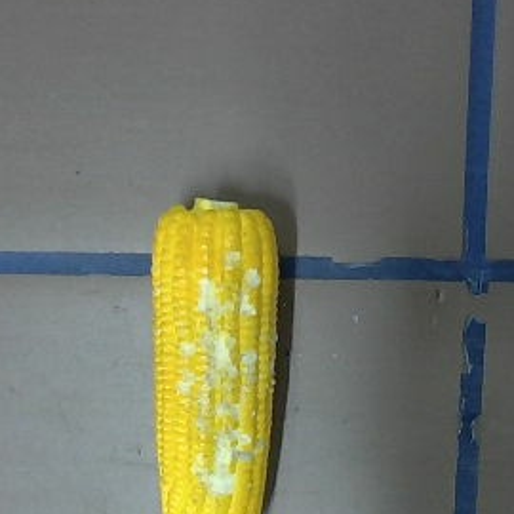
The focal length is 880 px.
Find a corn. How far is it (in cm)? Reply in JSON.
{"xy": [216, 250], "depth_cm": 34.3}
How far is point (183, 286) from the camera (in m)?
0.347
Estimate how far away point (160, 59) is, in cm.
36.7
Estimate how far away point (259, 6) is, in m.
0.362
